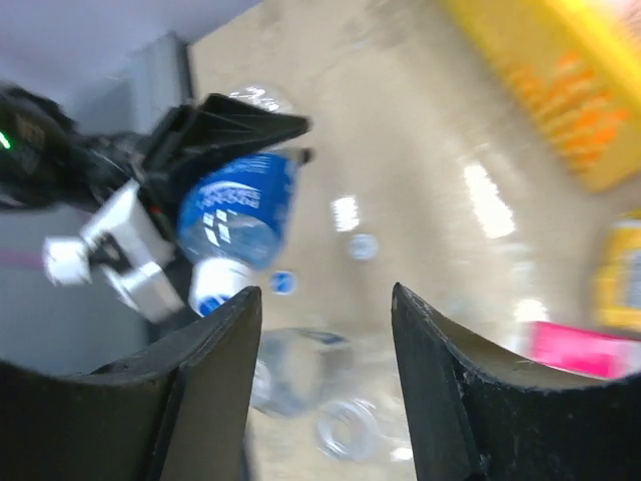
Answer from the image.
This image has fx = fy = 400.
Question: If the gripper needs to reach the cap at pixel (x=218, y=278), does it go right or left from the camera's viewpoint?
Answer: left

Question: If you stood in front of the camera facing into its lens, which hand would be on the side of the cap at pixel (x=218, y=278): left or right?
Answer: right

